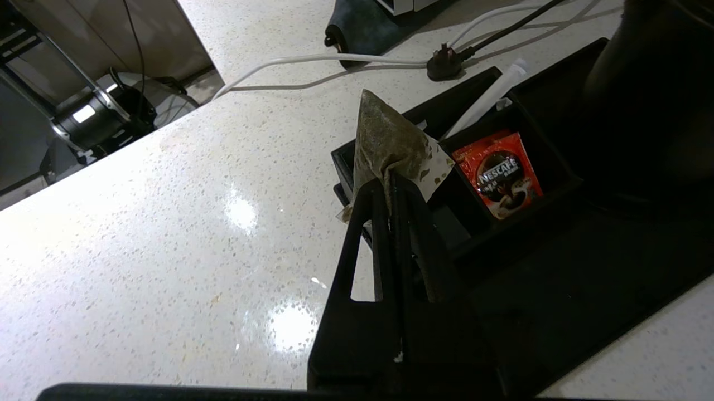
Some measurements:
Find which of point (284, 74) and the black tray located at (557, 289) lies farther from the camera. point (284, 74)
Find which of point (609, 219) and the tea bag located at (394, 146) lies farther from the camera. point (609, 219)
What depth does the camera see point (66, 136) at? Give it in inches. 40.3 in
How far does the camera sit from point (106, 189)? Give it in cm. 41.6 cm
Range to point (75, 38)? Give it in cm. 118.1 cm
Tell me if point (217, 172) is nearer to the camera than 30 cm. no
